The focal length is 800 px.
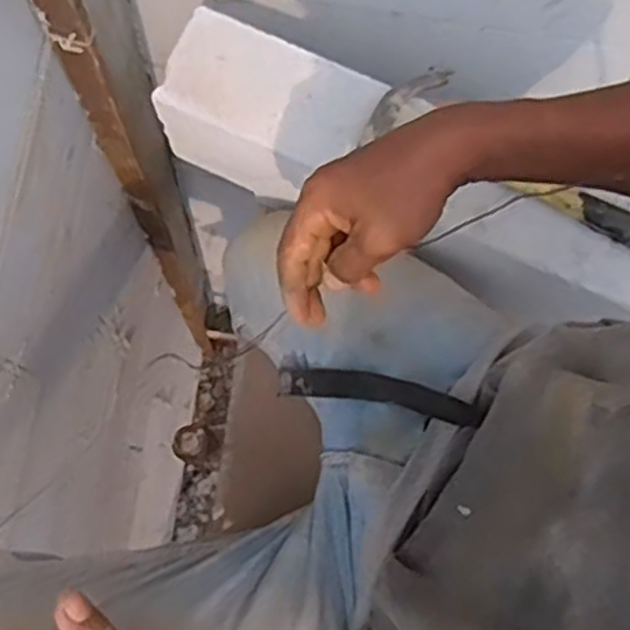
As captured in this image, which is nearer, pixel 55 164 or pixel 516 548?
pixel 516 548

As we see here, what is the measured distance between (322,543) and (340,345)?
0.521 ft

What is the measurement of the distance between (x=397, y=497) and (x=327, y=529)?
0.219 ft

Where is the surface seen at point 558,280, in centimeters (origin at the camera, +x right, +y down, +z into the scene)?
(20.5, -3.0, 68.1)

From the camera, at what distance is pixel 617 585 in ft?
0.913

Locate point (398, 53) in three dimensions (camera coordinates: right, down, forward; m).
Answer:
(0.102, -0.317, 0.960)

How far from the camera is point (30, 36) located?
0.636 meters

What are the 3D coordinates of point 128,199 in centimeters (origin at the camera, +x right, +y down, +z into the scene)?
(-25.6, -15.9, 108.0)

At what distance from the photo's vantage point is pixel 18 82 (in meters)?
0.635

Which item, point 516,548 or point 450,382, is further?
point 450,382

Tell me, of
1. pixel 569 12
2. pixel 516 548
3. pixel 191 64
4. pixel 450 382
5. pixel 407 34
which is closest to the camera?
pixel 516 548

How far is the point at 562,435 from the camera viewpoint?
391 millimetres

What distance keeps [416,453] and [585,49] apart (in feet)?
1.846

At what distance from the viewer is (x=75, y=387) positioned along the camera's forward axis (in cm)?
99.3

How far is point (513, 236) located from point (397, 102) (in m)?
0.149

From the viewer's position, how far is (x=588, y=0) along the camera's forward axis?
0.799 metres

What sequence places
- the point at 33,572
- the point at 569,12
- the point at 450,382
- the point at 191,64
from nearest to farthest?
the point at 33,572
the point at 450,382
the point at 191,64
the point at 569,12

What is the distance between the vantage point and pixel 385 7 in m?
0.852

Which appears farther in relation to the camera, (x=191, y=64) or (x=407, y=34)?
(x=407, y=34)

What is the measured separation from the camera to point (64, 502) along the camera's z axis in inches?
39.62

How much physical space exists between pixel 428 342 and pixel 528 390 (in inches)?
6.84

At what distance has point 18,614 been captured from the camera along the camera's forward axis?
48.4 cm

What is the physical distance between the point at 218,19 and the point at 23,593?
1.602ft
